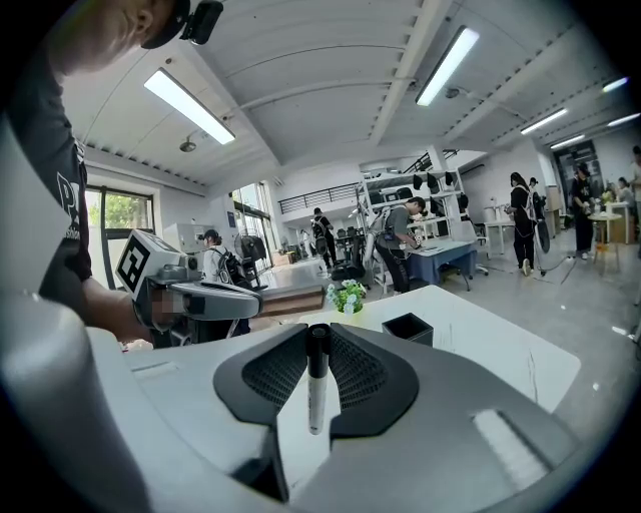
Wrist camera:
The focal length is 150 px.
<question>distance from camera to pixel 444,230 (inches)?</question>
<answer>164 inches.</answer>
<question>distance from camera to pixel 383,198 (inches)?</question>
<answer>93 inches.</answer>
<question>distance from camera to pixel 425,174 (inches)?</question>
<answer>84 inches.</answer>
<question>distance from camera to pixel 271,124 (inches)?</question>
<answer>69 inches.</answer>
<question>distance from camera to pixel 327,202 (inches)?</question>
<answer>187 inches.</answer>
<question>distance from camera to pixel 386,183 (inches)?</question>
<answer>97 inches.</answer>
